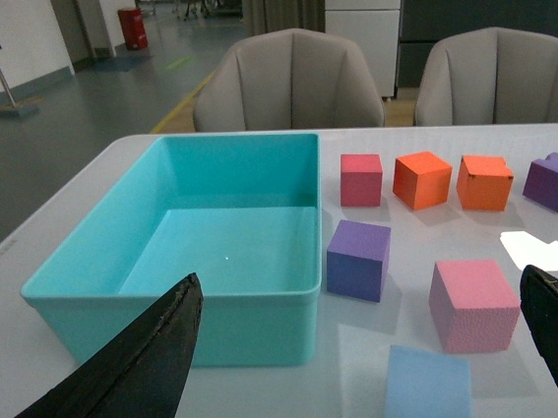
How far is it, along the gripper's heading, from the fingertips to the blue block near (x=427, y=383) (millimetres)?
About 89 millimetres.
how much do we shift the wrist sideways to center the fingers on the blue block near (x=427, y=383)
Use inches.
Something like 2.7 inches to the right.
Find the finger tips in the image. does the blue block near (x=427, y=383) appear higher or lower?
In the image, the blue block near (x=427, y=383) appears lower than the finger tips.
